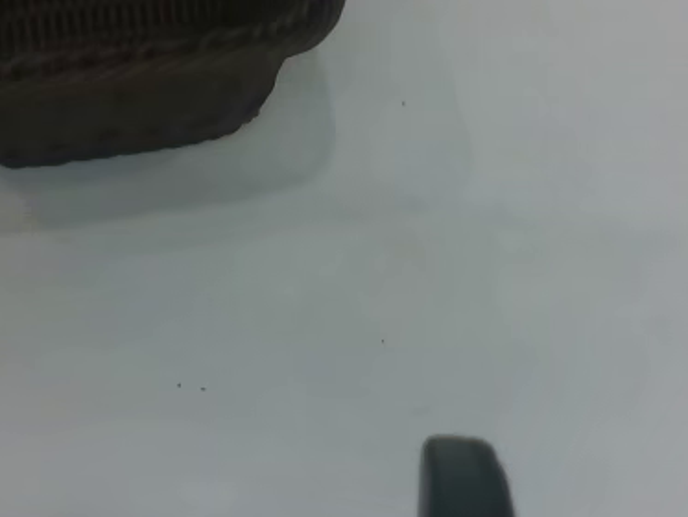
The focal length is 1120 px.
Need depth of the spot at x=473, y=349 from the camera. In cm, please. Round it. 48 cm.
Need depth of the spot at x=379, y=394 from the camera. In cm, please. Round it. 46 cm.
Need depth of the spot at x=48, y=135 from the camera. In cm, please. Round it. 44 cm.
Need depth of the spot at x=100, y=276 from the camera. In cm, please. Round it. 47 cm.
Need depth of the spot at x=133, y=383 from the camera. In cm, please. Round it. 45 cm.
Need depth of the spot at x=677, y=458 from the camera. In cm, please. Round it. 47 cm.
